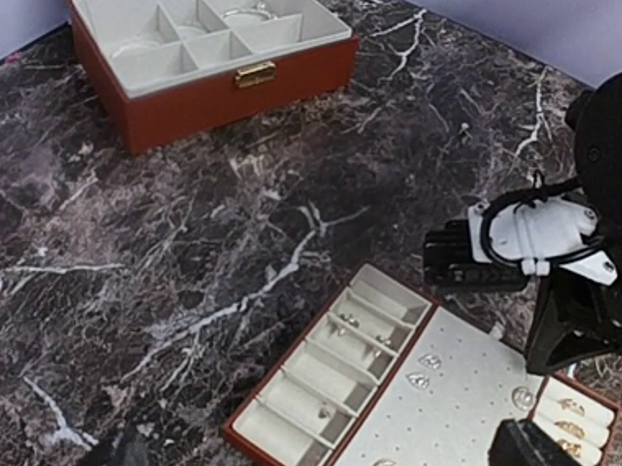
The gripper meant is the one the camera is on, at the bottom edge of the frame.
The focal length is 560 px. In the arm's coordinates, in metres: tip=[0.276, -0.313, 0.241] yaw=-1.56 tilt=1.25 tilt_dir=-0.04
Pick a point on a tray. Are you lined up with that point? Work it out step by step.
Tray: pixel (453, 378)
Going straight down, the gripper lands: below the image
Offset right in the image ≈ 0.112 m
Offset up in the image ≈ 0.115 m
Image right, in the arm's axes = (cos(yaw), sin(yaw)) = (cos(-1.56), sin(-1.56)) = (0.011, -1.000)
Image up, in the arm's axes = (-sin(yaw), cos(yaw)) = (1.000, 0.011)
Move = offset right * image right + offset up * image up = 0.112 * (0.011, -1.000) + 0.115 * (1.000, 0.011) = (0.116, -0.111) m
Target = tip + move = (0.276, -0.313) + (0.116, -0.111) = (0.392, -0.424) m
Distance to move = sqrt(0.116^2 + (-0.111)^2) = 0.161 m
Lined up (within 0.02 m)? 0.161 >= 0.02, so no
